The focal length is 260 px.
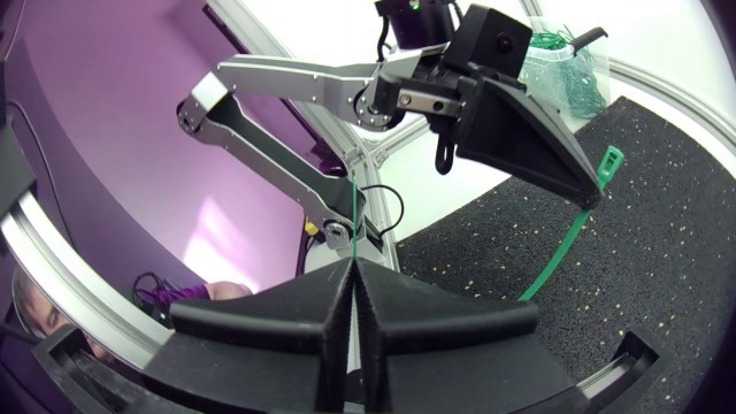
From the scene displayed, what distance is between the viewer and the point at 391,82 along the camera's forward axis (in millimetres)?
125

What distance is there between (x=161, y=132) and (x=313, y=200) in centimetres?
153.7

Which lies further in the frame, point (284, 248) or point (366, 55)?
point (284, 248)

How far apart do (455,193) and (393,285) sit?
0.441 meters

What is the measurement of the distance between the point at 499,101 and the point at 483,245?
280mm

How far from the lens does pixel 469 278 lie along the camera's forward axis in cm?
32.1

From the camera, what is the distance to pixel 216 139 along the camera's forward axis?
30.2 cm

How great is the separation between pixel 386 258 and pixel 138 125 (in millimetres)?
1592

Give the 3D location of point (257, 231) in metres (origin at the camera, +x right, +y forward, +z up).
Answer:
(-0.682, 1.677, -0.257)

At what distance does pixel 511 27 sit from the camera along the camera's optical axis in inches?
4.94

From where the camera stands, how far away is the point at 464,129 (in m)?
0.133

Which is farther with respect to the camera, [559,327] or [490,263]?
[490,263]

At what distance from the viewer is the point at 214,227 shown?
1354 millimetres

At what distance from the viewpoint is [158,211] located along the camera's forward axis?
1.044 meters

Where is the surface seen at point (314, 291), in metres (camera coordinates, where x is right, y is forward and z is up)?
(-0.011, 0.063, -0.025)

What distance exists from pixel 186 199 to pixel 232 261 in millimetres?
447

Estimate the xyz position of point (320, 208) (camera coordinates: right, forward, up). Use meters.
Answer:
(-0.050, 0.351, -0.020)

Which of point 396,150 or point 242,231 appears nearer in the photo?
point 396,150

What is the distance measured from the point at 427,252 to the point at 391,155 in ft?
1.269

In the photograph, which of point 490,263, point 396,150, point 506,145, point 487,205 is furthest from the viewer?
point 396,150

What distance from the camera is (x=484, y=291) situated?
29.3 centimetres

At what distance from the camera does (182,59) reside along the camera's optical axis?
67.62 inches

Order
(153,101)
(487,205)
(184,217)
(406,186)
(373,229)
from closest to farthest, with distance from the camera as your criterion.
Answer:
(487,205), (373,229), (406,186), (184,217), (153,101)
